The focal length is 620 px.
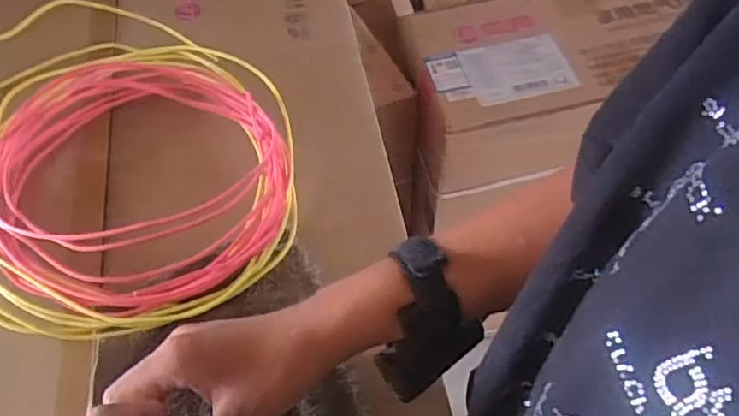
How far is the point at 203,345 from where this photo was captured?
0.334 metres

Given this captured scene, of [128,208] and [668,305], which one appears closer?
[668,305]

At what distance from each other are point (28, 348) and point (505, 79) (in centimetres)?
61.9

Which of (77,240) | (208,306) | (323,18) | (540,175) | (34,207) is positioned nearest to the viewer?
(77,240)

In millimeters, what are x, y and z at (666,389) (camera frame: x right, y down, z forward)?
(94, 58, 206)

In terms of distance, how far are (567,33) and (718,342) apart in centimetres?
72.2

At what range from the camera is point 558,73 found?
0.804 metres

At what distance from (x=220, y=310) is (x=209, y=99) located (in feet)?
0.649

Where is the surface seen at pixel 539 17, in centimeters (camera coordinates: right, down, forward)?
(23.1, -26.1, 85.2)

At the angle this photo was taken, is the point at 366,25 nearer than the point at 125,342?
No

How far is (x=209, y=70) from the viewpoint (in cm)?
55.5

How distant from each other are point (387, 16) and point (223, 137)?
1.589 ft

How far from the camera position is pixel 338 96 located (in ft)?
1.839

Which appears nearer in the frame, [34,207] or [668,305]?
[668,305]

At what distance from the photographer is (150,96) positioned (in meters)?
0.528

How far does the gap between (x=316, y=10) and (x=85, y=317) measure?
38.1 cm

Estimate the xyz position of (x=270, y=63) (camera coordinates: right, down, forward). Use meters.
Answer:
(-0.094, -0.137, 0.577)

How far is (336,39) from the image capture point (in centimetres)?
60.6

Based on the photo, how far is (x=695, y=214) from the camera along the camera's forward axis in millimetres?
200

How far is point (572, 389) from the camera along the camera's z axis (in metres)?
0.241

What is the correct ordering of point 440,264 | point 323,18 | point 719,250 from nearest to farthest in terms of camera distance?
point 719,250, point 440,264, point 323,18

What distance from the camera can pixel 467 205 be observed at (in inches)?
35.28

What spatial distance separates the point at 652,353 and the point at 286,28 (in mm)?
503
